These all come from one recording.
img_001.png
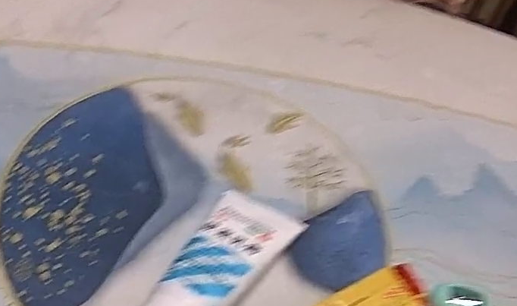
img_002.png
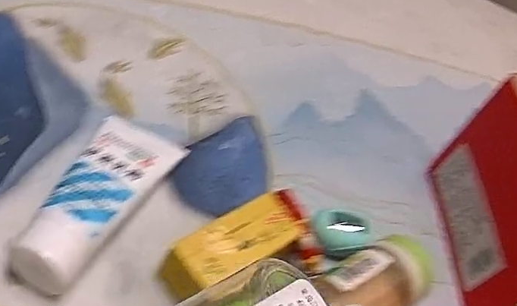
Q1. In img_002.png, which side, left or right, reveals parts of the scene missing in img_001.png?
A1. right

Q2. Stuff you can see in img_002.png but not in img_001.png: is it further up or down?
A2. down

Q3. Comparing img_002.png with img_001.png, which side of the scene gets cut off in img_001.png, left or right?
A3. right

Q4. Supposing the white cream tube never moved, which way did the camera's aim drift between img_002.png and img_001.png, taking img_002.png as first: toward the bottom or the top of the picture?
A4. the top

